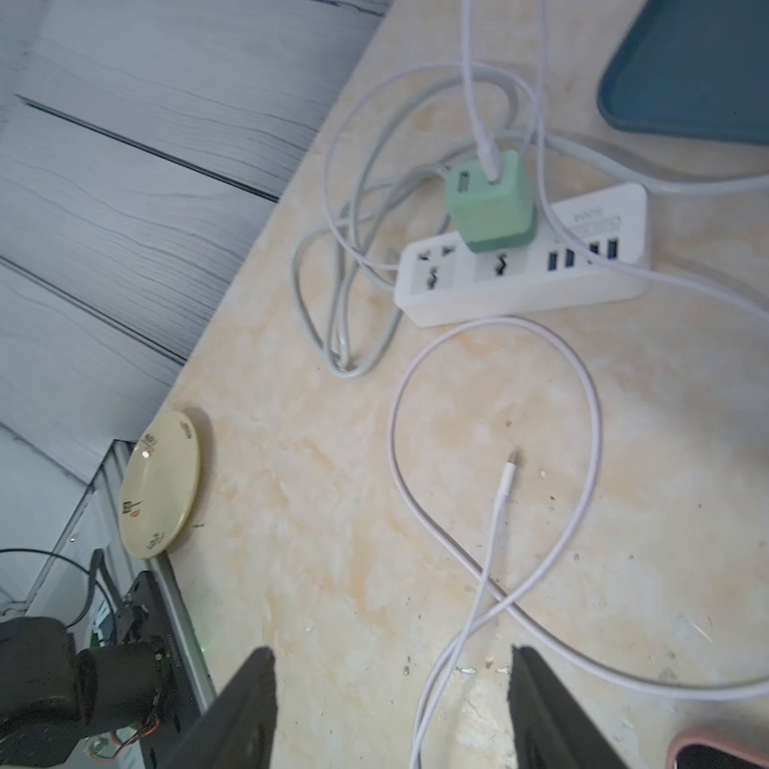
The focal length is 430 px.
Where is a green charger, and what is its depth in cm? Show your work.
Location: (489, 209)
Opposite edges: (449, 215), (531, 193)
Size in the image = √((531 - 449)² + (215 - 193)²) = 85 px
Real size ≈ 4.5 cm
Distance from the camera = focal length · real size / size in the image = 430 · 4.5 / 85 = 22.8 cm
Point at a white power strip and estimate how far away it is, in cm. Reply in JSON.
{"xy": [455, 284], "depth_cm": 28.0}
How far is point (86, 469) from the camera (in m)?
0.606
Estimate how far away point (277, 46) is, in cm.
45.7
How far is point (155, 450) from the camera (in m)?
0.501
